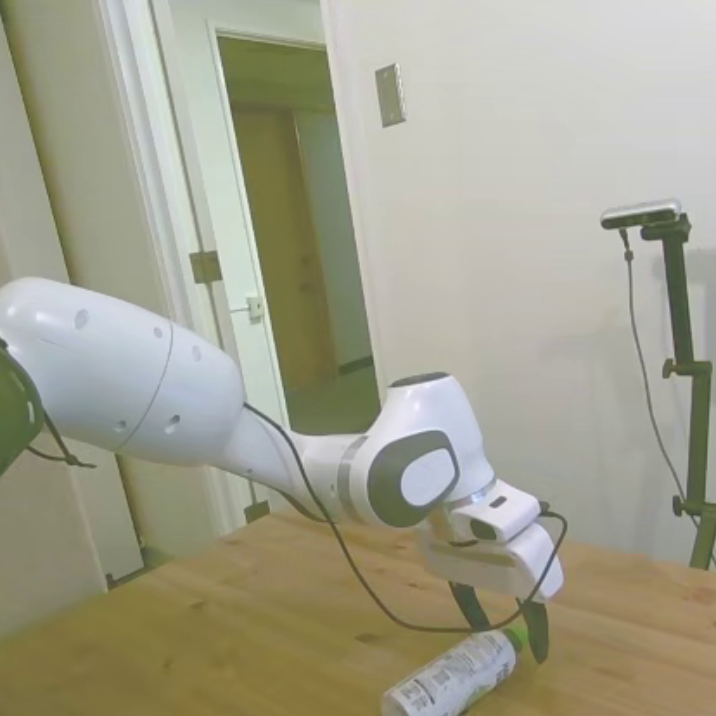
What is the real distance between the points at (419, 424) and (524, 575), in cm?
19.1
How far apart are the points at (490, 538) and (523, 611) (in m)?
0.109
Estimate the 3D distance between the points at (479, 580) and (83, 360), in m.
0.480
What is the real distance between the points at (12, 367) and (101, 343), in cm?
6.0
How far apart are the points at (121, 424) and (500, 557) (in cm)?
40.9
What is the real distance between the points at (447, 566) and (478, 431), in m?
0.182
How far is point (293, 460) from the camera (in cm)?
69.6
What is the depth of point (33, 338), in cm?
43.4
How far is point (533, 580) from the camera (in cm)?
68.7
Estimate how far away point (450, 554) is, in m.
0.785
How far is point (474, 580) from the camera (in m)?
0.770
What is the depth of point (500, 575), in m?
0.730
